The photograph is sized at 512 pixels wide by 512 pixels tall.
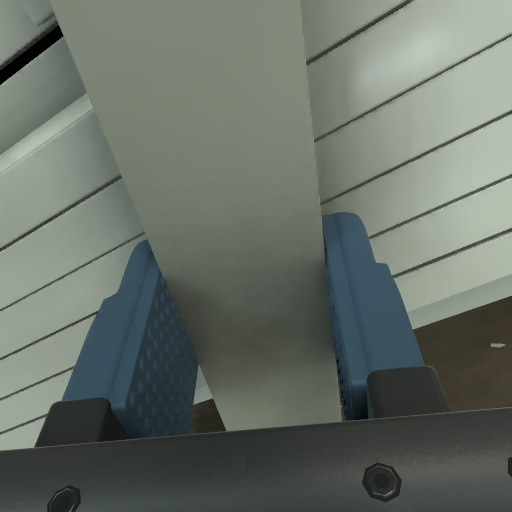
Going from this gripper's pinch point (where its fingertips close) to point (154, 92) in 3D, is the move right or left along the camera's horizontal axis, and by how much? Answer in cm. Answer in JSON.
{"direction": "left", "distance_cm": 1.8}

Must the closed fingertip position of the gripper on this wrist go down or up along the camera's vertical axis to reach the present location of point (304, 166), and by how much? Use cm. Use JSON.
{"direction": "up", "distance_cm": 2.4}

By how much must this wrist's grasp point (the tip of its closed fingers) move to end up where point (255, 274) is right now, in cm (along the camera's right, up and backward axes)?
(0.0, 0.2, 2.2)

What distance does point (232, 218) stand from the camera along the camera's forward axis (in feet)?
0.325

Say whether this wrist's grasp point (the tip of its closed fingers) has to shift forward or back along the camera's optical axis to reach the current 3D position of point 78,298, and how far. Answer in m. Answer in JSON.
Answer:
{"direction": "forward", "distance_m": 0.034}

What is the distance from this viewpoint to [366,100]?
0.385 feet

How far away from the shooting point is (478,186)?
13.3 cm

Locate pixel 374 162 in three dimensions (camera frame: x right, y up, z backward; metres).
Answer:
(0.034, 0.027, -0.129)

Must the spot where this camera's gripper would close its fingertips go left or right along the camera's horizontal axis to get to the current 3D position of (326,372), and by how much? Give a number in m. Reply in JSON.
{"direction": "right", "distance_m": 0.021}

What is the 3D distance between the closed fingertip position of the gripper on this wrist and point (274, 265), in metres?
0.024

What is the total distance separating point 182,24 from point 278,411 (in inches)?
4.63

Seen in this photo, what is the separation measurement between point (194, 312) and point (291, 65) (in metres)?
0.066

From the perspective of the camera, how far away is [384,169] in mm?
130

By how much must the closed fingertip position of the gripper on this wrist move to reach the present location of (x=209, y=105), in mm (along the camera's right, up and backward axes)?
(-8, 34, 48)

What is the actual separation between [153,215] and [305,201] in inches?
1.31

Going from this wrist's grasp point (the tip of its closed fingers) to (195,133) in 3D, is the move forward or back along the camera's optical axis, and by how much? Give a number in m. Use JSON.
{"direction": "back", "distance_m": 0.045}

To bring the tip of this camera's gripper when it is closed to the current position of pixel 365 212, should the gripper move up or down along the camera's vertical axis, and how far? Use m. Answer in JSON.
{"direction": "up", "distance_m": 0.020}

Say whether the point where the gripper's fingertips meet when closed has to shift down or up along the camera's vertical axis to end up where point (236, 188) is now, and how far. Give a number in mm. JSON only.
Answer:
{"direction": "up", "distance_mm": 20}

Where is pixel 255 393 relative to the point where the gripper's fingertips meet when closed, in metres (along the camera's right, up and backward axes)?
(0.000, -0.037, -0.010)

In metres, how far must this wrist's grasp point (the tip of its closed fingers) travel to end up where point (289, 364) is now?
0.028
